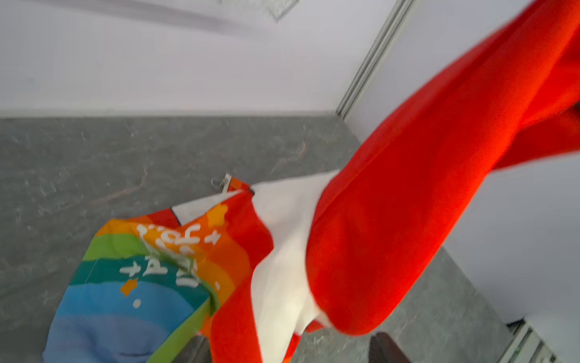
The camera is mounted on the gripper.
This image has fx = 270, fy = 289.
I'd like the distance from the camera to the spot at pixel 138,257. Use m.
Approx. 0.339 meters
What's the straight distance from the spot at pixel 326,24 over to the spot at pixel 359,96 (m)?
Approx. 0.270 meters
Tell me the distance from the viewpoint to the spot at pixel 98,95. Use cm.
Approx. 52.3 centimeters
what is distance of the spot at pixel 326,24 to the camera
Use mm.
Approx. 682 millimeters
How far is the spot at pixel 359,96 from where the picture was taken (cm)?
Approx. 89.2 centimeters
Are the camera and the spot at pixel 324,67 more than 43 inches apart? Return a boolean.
False
